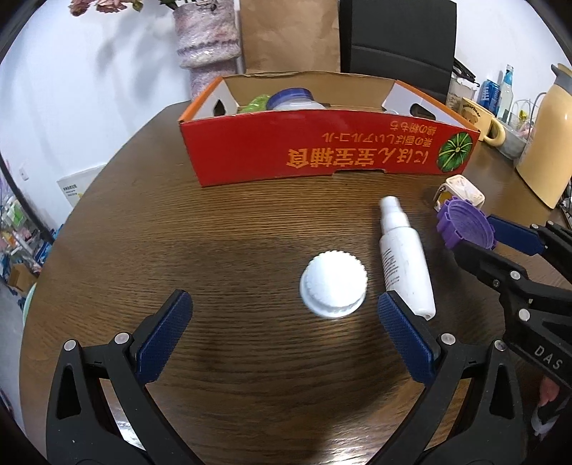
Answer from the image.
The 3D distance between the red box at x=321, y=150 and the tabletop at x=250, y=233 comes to 93 millimetres.
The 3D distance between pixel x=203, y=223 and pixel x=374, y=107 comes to 375 millimetres.
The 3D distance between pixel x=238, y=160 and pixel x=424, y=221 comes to 172 millimetres.
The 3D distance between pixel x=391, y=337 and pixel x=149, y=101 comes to 680 millimetres.
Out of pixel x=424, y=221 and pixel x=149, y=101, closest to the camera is pixel x=424, y=221.
